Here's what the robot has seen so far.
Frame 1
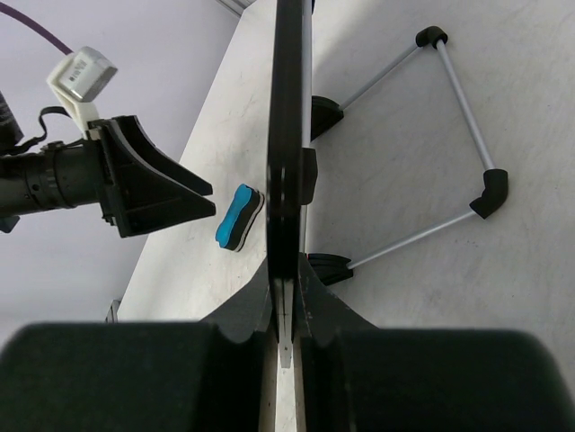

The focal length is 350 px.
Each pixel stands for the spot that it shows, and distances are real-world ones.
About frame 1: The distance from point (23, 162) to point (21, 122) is 43.6 cm.
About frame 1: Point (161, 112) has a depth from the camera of 74.6 cm.
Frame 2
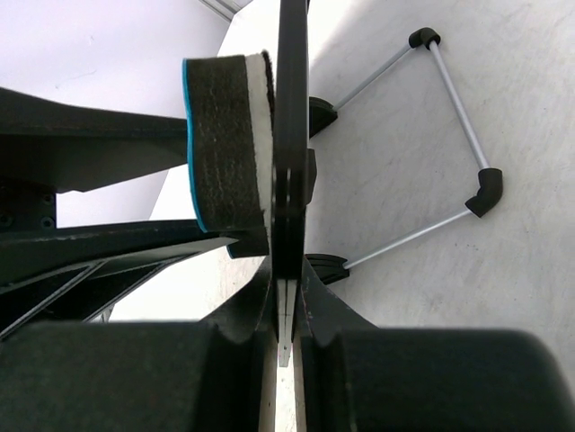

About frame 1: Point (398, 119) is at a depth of 25.5 cm.
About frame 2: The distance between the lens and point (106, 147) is 10.7 cm.
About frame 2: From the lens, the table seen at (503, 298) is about 16.3 cm away.
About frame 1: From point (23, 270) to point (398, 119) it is 76.6 cm.
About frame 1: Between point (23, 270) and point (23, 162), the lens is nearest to point (23, 162).
